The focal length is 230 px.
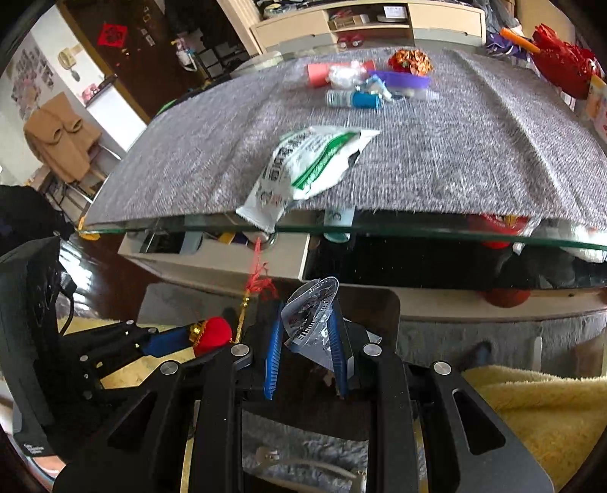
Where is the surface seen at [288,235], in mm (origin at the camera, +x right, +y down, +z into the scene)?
(-22, -22, 370)

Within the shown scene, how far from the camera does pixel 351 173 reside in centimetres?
17.0

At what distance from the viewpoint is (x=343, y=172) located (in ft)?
0.56

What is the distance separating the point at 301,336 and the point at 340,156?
124 millimetres

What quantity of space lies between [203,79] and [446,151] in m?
2.48

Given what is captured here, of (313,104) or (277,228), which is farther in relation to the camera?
(313,104)

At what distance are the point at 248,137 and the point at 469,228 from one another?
0.24 meters

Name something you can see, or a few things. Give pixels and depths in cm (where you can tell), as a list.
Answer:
- clear plastic wrapper (309,314)
- blue tube (354,99): 20.4 cm
- red cup (316,74): 24.1 cm
- cabinet (364,22)

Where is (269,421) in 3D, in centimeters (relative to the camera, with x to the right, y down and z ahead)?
(-7.7, 39.9, 43.1)

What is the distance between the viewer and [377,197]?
15.2cm

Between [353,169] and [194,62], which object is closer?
[353,169]

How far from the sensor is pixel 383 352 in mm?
77

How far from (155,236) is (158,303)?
1.131 feet

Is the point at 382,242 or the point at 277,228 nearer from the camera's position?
the point at 277,228

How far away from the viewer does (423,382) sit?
6.6cm

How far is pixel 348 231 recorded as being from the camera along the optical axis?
0.16m

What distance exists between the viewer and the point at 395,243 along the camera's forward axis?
0.32 m

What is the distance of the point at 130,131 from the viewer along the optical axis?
1263 millimetres
